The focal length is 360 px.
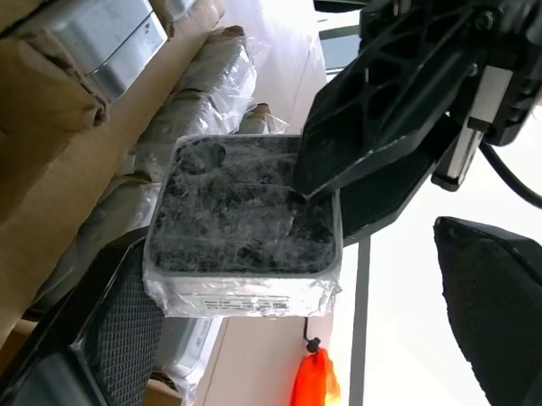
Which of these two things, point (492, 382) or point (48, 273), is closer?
point (492, 382)

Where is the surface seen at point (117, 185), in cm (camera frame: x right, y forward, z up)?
(-5.0, 11.5, 0.6)

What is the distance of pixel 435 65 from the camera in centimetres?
8.2

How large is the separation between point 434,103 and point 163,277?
0.228 ft

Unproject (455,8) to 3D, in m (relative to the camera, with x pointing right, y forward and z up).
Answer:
(0.047, 0.091, 0.050)

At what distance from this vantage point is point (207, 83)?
160mm

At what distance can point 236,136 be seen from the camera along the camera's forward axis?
0.10m

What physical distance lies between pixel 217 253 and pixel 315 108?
4.4 cm

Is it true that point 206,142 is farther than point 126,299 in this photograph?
Yes

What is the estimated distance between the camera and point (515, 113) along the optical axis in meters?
0.11

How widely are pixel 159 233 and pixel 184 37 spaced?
11.4 centimetres

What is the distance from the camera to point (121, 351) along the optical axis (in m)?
0.07

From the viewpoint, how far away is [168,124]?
0.457 feet

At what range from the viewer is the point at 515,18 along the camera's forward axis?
0.09 m

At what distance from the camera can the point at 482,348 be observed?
74 mm

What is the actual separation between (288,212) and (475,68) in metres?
0.07

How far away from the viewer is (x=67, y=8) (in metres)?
0.09

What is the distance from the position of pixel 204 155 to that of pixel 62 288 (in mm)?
50

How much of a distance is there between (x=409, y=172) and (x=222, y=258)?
2.80 inches

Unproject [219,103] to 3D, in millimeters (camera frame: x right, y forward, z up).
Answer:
(-23, 159, 44)

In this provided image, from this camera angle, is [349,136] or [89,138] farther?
[89,138]
